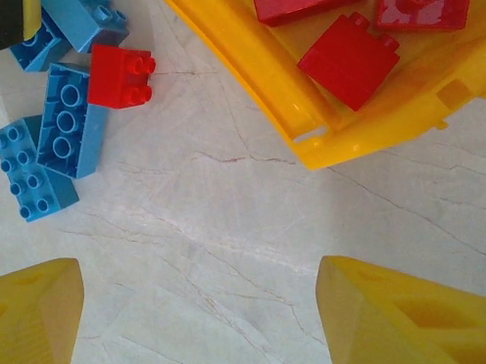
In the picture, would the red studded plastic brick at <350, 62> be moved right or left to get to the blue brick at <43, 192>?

Left

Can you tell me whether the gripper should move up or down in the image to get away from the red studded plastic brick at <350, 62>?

Down

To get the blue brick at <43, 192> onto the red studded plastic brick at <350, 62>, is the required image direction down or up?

Up

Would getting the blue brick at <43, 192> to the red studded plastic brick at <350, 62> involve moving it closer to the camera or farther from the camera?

Closer

